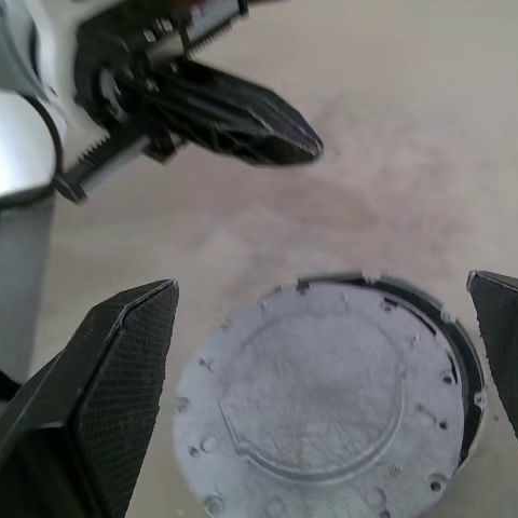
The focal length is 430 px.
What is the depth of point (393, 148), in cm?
27.3
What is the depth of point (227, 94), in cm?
15.4
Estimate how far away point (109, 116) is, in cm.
17.1
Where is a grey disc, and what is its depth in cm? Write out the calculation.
Pixel: (321, 407)
Endpoints: (178, 400), (462, 400)
Size in the image = 462 - 178 = 284 px
Actual size ≈ 9.0 cm
Distance from the camera = focal length · actual size / size in the image = 430 · 9.0 / 284 = 13.6 cm
